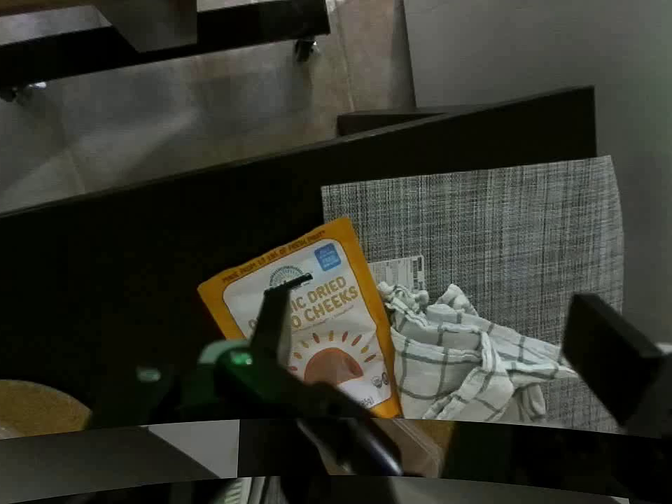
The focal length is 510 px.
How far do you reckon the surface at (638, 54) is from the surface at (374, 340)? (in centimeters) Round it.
45
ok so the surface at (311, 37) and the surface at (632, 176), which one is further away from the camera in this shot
surface at (311, 37)
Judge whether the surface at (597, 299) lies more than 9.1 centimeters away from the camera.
yes
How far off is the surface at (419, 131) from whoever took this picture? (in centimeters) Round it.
46
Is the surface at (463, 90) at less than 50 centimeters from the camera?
no
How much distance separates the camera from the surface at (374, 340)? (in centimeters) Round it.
47
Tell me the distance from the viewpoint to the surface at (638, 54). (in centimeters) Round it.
59
